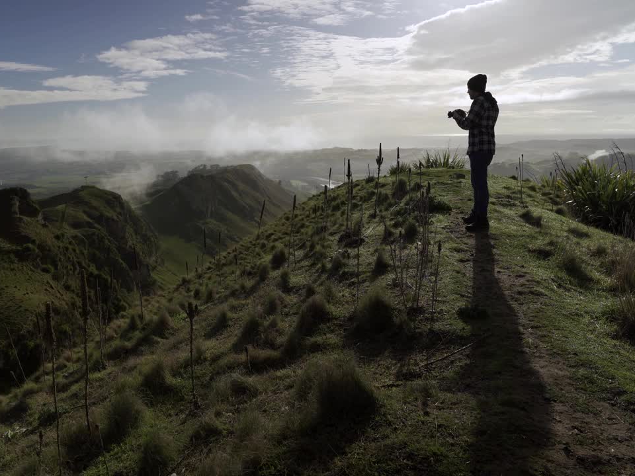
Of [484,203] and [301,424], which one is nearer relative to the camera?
[301,424]

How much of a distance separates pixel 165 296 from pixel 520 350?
47.4 feet

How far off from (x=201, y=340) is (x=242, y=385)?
2.60m

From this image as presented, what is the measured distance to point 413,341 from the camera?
5.41 meters

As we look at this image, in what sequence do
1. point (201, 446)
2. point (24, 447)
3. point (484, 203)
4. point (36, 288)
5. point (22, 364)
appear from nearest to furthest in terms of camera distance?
point (201, 446)
point (24, 447)
point (484, 203)
point (22, 364)
point (36, 288)

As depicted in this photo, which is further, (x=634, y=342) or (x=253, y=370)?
(x=253, y=370)

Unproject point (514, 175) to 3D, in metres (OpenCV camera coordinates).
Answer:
(8.42, -2.67, 17.76)

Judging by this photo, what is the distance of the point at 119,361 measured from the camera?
8760 mm

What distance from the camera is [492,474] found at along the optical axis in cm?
309

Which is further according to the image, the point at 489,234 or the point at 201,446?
the point at 489,234

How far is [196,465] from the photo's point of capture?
13.0 ft

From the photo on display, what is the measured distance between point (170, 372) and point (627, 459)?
5859 millimetres

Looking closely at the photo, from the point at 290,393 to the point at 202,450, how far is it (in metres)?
1.16

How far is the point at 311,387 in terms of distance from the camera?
4.56 m

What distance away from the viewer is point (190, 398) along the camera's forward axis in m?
5.68

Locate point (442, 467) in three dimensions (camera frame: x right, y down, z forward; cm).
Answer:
(97, 180, 320)

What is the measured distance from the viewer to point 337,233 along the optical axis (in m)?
12.4

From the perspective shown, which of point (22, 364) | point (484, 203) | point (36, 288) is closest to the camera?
point (484, 203)

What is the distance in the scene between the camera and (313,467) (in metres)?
3.45

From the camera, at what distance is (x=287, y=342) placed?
616 centimetres

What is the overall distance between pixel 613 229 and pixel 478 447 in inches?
419

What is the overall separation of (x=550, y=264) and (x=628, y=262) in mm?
1182

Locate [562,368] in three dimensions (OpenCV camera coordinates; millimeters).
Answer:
(2551, 1370, 4364)
